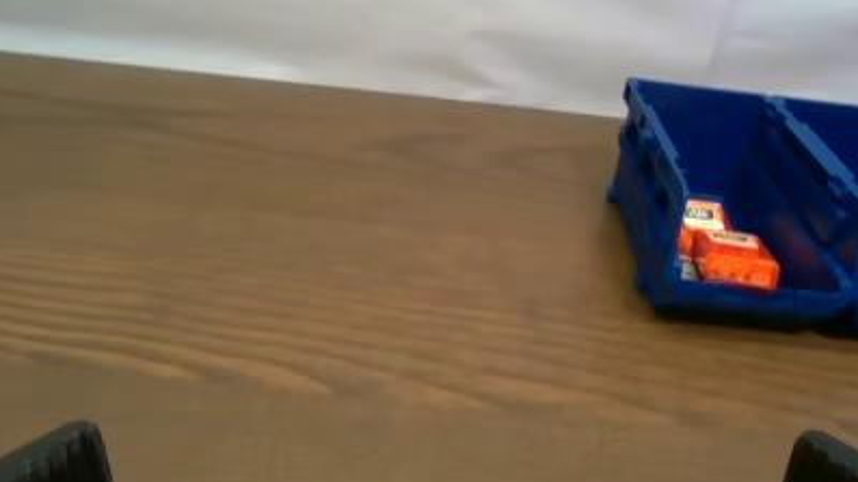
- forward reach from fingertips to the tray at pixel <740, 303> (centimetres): 24.7
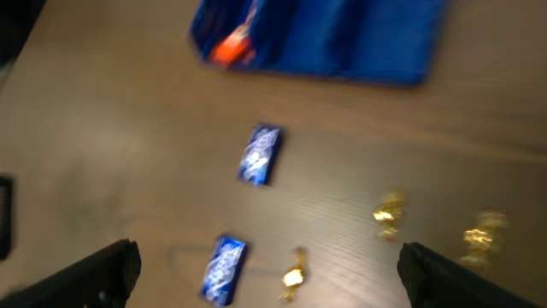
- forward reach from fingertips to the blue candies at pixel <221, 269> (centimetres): 15.8
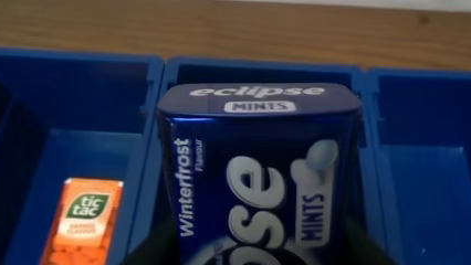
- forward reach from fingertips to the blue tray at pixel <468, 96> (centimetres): 10.6
